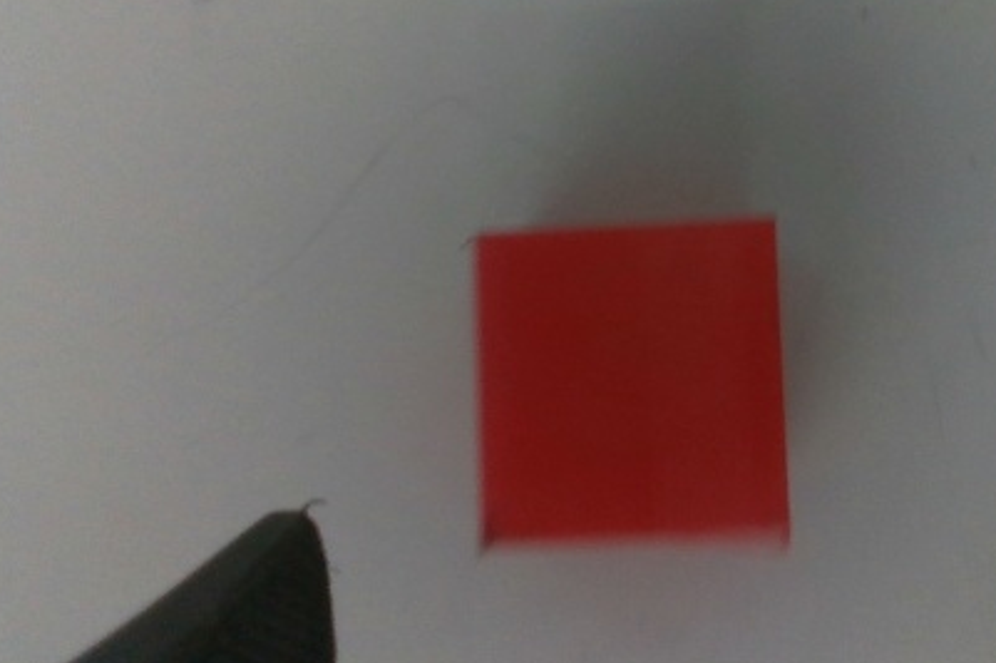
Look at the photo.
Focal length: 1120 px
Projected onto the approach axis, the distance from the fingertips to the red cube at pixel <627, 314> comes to 0.068 meters.
